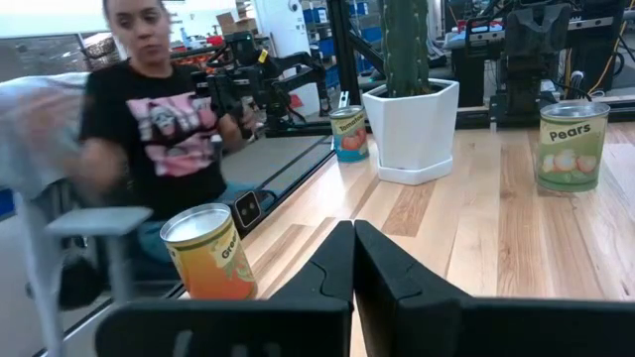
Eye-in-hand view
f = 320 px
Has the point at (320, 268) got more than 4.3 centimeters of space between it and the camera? yes
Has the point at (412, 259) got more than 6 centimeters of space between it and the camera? yes
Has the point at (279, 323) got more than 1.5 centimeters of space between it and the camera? yes
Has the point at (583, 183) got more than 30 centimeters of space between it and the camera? yes
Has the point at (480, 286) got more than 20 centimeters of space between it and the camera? yes
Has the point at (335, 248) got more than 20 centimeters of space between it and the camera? no
